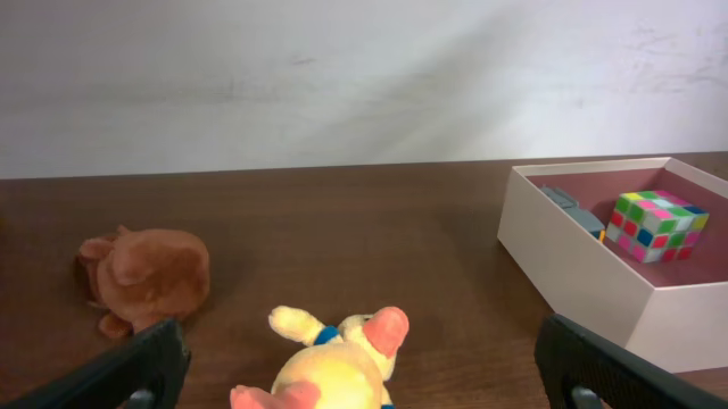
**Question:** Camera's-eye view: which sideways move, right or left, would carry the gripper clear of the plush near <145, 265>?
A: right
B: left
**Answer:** A

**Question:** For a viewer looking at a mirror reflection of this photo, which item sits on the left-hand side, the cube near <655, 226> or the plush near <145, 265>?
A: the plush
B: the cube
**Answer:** B

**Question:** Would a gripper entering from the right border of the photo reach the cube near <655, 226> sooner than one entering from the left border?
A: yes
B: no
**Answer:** A

